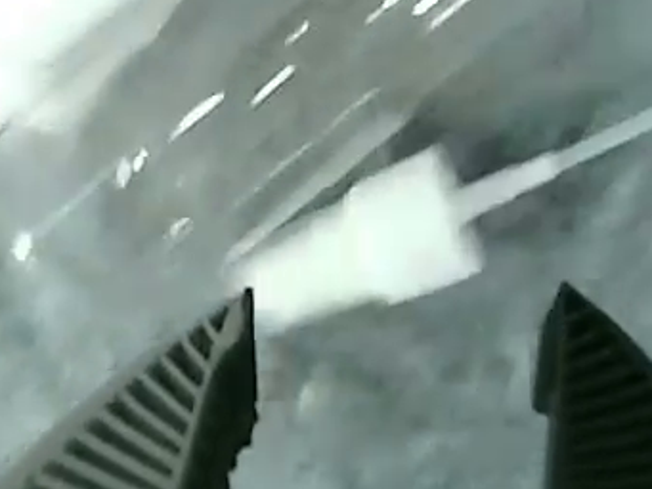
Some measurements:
What's the depth of the point at (547,300) in this frame? A rough figure will do.
Answer: 15 cm
If I'm looking through this camera, how far away is the point at (341,314)? A rough figure will do.
Answer: 16 cm
Determine whether the point at (492,81) is positioned at a distance of less than 30 cm from the camera.
Answer: yes
How far away from the viewer does the point at (543,2) sit? A rough figure will do.
Answer: 14 cm
